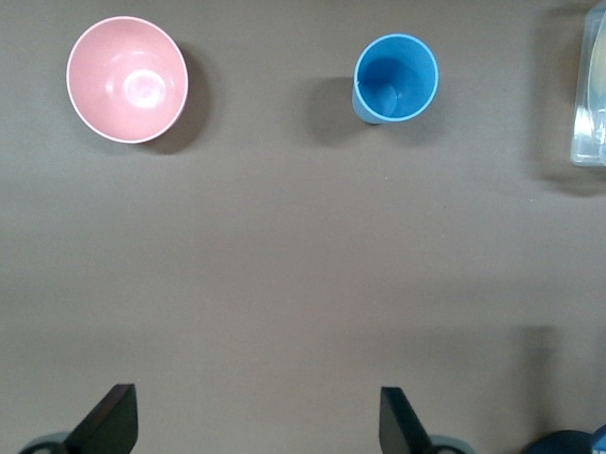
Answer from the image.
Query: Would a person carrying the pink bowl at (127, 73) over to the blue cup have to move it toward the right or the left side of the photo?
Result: right
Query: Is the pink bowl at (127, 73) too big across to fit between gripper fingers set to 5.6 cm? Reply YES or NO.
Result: YES
